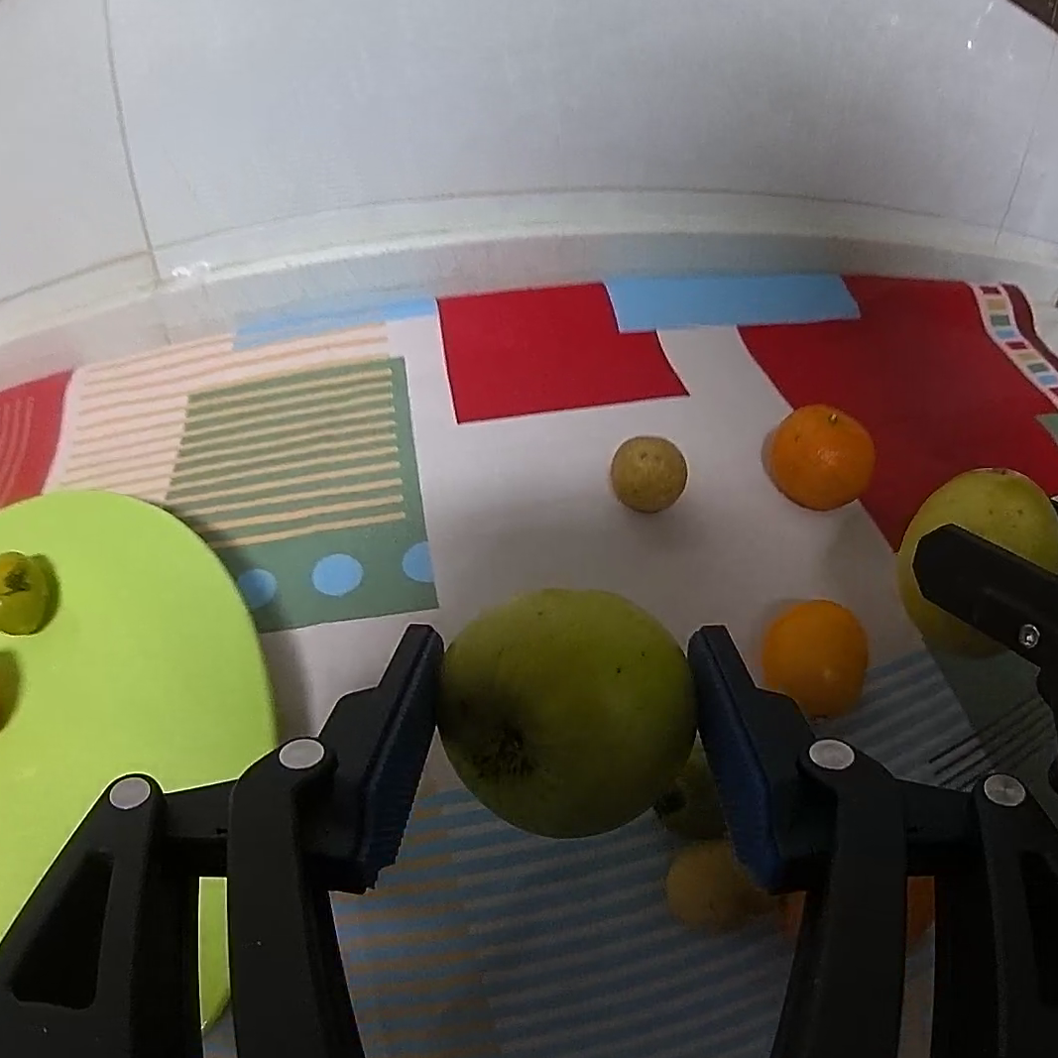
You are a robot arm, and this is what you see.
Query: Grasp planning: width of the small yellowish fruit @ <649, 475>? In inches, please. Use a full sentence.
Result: From the image, the width of the small yellowish fruit @ <649, 475> is estimated at 1.1 inches.
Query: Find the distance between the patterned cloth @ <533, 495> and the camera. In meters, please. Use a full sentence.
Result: Relative to the camera, the patterned cloth @ <533, 495> sits at a depth of 0.227 meters.
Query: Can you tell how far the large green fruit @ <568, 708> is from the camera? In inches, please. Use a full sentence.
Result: In camera coordinates, the large green fruit @ <568, 708> has a depth of 3.7 inches.
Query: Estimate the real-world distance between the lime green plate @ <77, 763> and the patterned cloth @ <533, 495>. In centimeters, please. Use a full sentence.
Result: The actual distance between the lime green plate @ <77, 763> and the patterned cloth @ <533, 495> is close to 18.9 centimeters.
